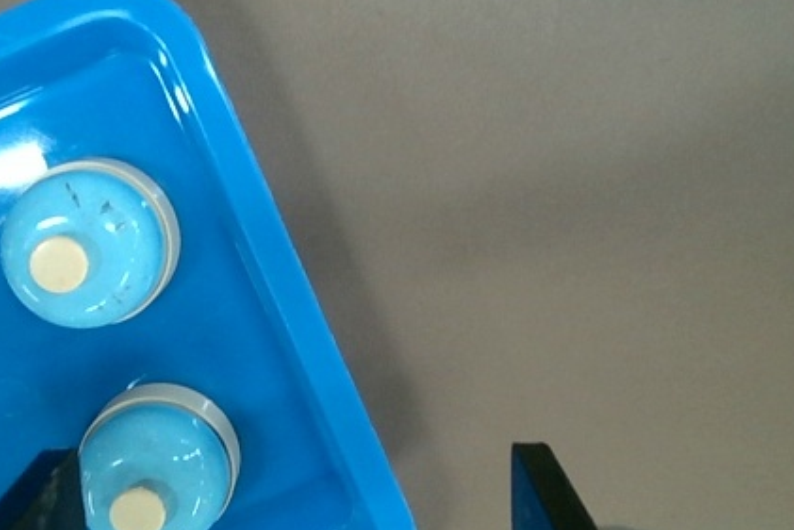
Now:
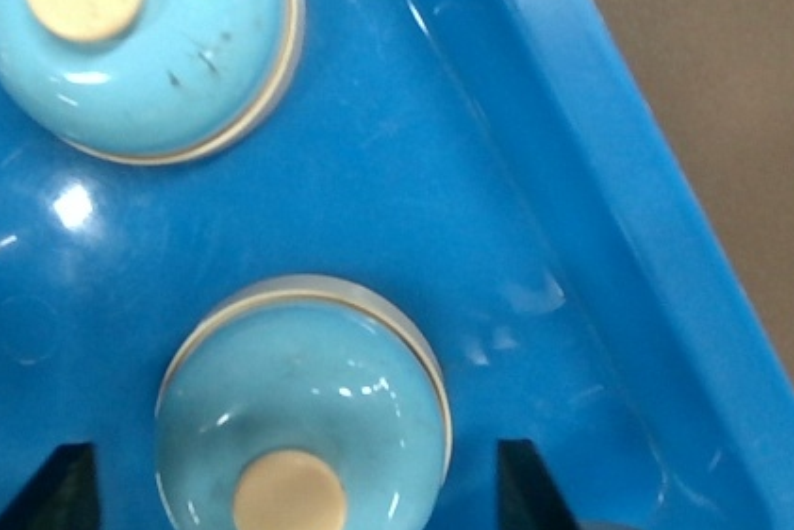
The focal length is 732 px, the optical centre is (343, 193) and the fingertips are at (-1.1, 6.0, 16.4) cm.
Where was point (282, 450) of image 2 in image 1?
[139, 484]
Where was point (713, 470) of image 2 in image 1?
[361, 512]
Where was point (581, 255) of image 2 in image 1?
[305, 395]
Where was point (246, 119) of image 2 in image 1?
[140, 309]
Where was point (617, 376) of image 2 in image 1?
[328, 454]
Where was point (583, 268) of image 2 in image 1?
[306, 401]
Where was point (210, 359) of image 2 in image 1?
[108, 433]
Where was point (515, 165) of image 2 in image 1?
[282, 340]
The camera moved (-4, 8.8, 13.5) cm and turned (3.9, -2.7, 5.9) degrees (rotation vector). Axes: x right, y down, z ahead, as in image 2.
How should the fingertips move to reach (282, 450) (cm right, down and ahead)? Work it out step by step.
Same point in image 1: (139, 484)
Lens distortion: small
Corrected for the turn = (139, 484) rotated by (-3.9, 2.7, -5.9) degrees = (204, 558)
Parallax in y = 558 - 450 = 108 px
Pixels from centre = 558 - 193 = 365 px
Depth = (focal length · move down - pixels from centre · move ahead) / parallax = (732 · 8.8 - 365 · 13.5) / 108 = (6441.6 - 4927.5) / 108 = 1514.1 / 108 = 14.0 cm
Right of the camera = (x - centre x) · depth / focal length = (282 - 343) · 14.0 / 732 = -1.2 cm
Down from the camera = (y - centre y) · depth / focal length = (450 - 193) · 14.0 / 732 = 4.9 cm
Offset = (right, down, depth) - fingertips = (-1.2, 4.9, 14.0) - (-1.1, 6.0, 16.4) = (-0.1, -1.1, -2.4) cm
Would the fingertips close on that exact spot? maybe
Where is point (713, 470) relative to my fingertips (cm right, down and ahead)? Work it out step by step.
Same point in image 1: (361, 512)
Lens distortion: small
Corrected for the turn = (361, 512) rotated by (-3.9, 2.7, -5.9) degrees = (433, 569)
Parallax in x = 433 - 713 = -280 px
Pixels from centre = 433 - 343 = 90 px
Depth = (focal length · move right - pixels from centre · move ahead) / parallax = (732 · (-4) - 90 · 13.5) / (-280) = (-2928 - 1215) / (-280) = -4143 / (-280) = 14.8 cm
Right of the camera ≈ 7.6 cm
Down from the camera ≈ 5.7 cm
Offset = (right, down, depth) - fingertips = (7.6, 5.7, 14.8) - (-1.1, 6.0, 16.4) = (8.7, -0.3, -1.6) cm
Would the fingertips close on that exact spot? no
